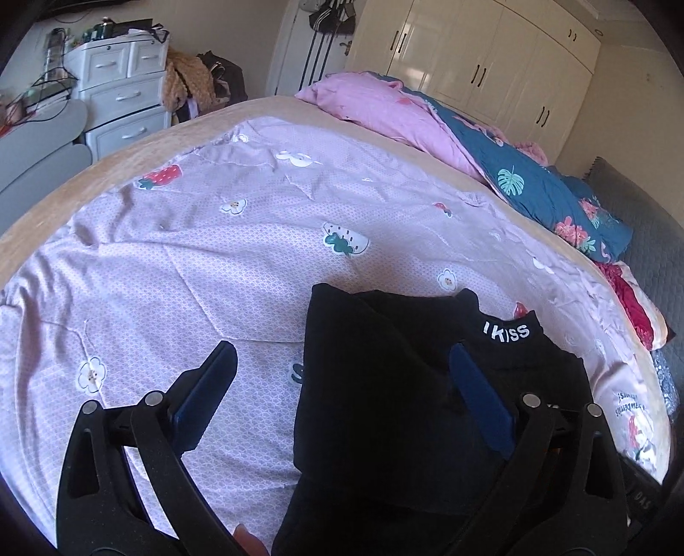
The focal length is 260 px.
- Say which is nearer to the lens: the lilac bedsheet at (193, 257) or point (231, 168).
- the lilac bedsheet at (193, 257)
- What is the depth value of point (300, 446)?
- 5.6 inches
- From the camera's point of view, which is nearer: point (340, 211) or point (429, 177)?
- point (340, 211)
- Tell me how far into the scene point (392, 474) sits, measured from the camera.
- 5.3 inches
